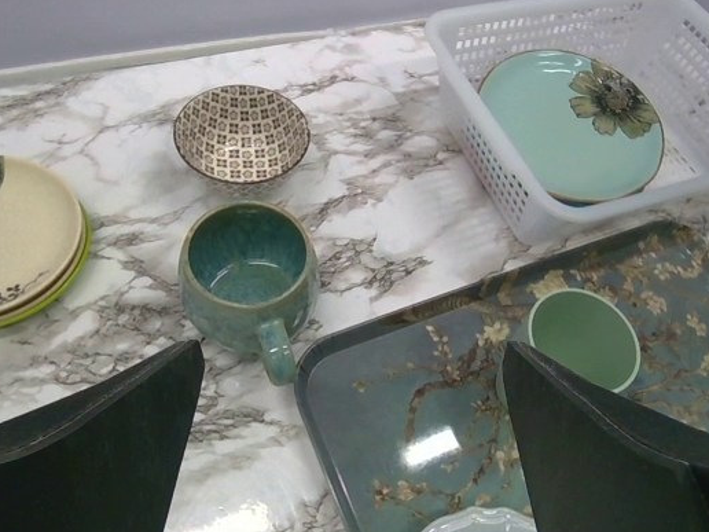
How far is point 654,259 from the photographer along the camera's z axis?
0.533 m

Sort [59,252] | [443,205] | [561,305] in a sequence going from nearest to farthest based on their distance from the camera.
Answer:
1. [561,305]
2. [59,252]
3. [443,205]

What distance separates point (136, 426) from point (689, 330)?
0.525 m

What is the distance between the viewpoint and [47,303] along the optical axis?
425 millimetres

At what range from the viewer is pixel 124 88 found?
0.572 m

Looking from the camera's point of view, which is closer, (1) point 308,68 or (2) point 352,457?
(2) point 352,457

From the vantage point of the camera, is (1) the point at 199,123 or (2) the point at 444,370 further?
(1) the point at 199,123

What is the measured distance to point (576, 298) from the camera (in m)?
0.373

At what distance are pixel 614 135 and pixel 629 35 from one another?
176mm

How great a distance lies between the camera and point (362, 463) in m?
0.397

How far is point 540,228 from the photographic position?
1.546 ft

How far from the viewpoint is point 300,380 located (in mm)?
415

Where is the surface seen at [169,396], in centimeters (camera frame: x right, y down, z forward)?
(-4.4, 3.1, 12.9)

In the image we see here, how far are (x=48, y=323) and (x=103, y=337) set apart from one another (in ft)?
0.146

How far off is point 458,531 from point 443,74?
413 mm

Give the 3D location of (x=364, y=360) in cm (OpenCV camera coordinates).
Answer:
(0.9, 7.8, 44.1)

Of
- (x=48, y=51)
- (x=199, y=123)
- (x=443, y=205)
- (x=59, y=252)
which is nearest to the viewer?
(x=59, y=252)

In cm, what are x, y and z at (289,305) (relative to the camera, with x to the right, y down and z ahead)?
(-4.6, 2.8, 38.1)

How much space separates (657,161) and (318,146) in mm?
342

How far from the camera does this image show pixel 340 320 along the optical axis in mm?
462

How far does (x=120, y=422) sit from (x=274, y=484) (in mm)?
311

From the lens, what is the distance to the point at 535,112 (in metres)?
0.560

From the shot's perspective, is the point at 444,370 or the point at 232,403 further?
the point at 444,370
